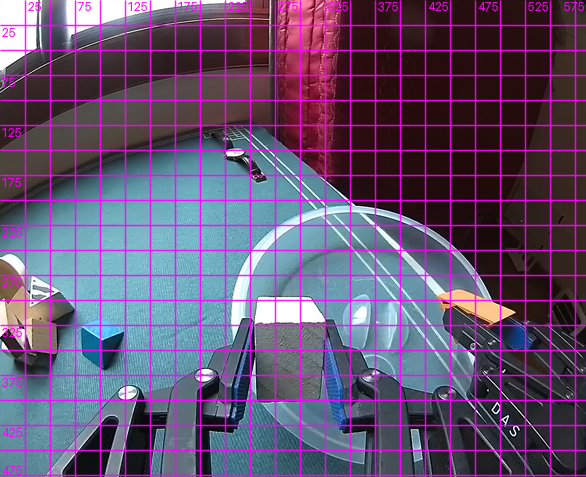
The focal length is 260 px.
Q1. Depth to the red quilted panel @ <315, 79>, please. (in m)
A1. around 0.319 m

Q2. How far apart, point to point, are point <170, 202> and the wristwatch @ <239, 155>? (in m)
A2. around 0.134 m

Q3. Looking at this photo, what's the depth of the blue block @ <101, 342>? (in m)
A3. around 0.144 m

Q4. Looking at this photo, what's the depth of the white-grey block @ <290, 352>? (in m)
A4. around 0.100 m

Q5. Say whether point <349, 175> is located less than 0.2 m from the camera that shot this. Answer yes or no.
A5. no

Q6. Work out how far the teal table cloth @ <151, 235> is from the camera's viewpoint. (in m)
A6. around 0.252 m

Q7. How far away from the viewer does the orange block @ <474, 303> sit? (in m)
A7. around 0.143 m

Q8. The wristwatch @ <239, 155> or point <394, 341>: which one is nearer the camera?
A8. point <394, 341>

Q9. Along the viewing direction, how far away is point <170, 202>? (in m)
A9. around 0.295 m

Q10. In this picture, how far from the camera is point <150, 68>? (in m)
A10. around 0.347 m

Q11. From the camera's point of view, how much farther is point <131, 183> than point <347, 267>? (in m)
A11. around 0.081 m

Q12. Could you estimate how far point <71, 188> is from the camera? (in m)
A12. around 0.315 m

